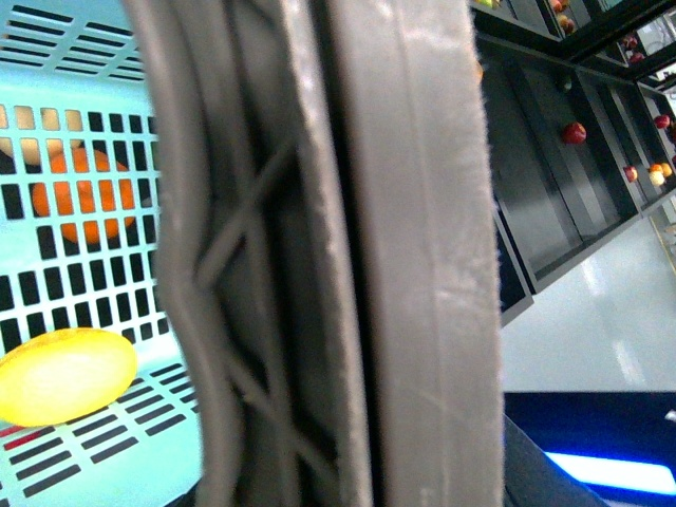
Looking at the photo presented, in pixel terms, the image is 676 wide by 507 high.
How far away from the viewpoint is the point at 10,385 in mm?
218

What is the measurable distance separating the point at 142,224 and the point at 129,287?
0.144 ft

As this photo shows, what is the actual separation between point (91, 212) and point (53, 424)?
0.128m

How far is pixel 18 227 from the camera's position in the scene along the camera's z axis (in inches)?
9.58

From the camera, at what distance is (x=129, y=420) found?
0.253 m

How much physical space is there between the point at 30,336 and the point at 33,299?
23 millimetres

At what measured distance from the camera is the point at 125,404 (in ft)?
0.857

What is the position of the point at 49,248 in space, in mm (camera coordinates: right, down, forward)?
(-178, -6, 258)

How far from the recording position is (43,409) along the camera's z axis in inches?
9.09

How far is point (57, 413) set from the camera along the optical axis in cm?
23.7

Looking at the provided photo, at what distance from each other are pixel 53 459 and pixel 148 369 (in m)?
0.078

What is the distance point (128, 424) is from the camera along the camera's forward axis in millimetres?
251

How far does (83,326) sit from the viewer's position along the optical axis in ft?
0.895

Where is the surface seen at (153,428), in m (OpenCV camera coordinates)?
(-0.112, 0.103, 0.254)

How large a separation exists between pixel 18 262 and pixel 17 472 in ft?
0.374

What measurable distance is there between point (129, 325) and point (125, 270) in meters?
0.038

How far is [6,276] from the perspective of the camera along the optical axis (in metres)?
0.239

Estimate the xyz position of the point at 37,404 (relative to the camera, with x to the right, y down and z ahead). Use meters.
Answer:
(-0.165, 0.080, 0.229)
